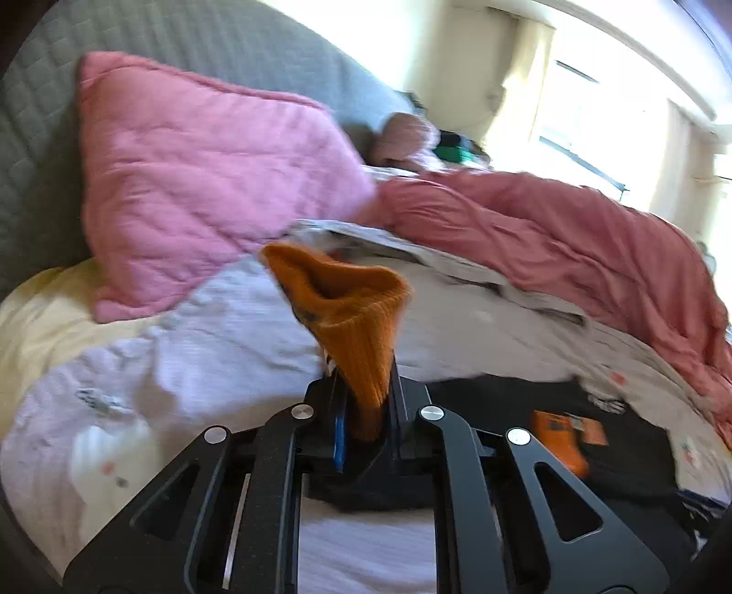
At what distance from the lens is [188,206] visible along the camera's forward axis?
0.963 ft

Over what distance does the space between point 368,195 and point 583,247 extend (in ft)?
1.753

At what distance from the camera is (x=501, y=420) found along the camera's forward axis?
24.0cm

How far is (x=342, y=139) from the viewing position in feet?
2.040

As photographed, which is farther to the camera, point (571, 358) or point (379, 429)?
point (571, 358)

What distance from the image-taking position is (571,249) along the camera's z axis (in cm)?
52.5

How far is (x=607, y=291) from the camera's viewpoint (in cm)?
49.9

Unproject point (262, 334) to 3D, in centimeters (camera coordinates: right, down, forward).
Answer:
(-10.5, 4.3, 27.3)

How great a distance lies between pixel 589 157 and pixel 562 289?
120.31 inches

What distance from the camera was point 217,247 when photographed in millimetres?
337

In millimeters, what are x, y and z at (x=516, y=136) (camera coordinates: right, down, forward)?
(1330, -1371, 1943)

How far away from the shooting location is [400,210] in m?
0.669

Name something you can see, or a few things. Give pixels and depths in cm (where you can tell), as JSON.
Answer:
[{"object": "window", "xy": [590, 119]}, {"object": "pink pillow", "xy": [197, 183], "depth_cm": 30.6}]

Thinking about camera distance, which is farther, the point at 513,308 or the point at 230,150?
the point at 513,308

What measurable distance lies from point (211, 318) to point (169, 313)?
0.059 meters

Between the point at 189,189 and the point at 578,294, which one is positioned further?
the point at 578,294

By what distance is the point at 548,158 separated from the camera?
7.662 feet

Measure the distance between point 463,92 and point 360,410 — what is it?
116.35 inches
